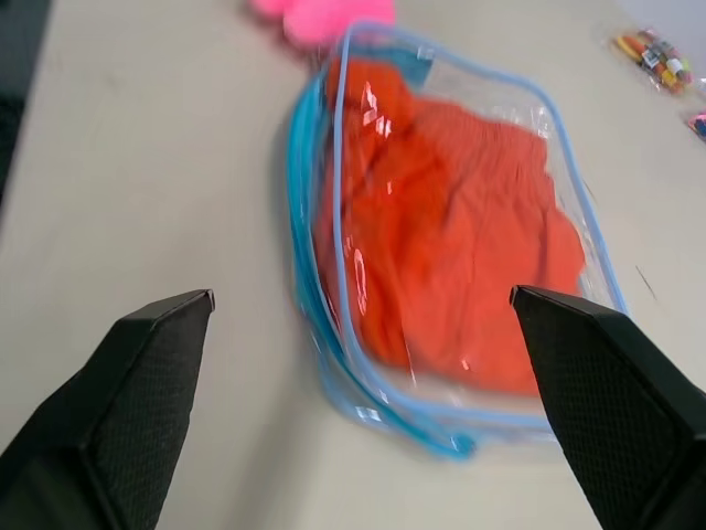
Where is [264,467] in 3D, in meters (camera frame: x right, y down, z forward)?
(-0.031, 0.078, 0.167)

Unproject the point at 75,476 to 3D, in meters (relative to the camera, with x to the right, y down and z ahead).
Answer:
(-0.034, 0.027, 0.055)

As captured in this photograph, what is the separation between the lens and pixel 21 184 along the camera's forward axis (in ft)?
0.614

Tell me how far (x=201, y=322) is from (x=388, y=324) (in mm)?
109

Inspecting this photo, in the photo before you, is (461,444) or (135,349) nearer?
(135,349)

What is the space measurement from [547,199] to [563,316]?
8.85 inches

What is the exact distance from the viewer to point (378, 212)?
0.218m

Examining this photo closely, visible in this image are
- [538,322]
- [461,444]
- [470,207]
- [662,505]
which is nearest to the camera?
[662,505]

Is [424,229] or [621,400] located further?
[424,229]

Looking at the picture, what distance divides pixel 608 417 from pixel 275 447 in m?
0.135

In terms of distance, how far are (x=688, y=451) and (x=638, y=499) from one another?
1.3 cm

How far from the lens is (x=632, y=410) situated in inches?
2.47

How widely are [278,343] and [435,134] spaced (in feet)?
0.530

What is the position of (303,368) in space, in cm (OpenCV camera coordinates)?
(-1.8, 4.5, 19.2)

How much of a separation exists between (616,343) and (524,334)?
0.032 m

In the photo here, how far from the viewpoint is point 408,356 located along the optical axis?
0.192 metres

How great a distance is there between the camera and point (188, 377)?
87 millimetres

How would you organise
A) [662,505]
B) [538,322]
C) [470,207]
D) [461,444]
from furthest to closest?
[470,207]
[461,444]
[538,322]
[662,505]

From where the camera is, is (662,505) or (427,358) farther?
(427,358)

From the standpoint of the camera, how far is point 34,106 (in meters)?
0.214

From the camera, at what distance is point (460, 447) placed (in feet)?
0.592

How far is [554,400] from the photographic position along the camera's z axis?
8.4cm

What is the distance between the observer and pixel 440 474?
0.182 metres
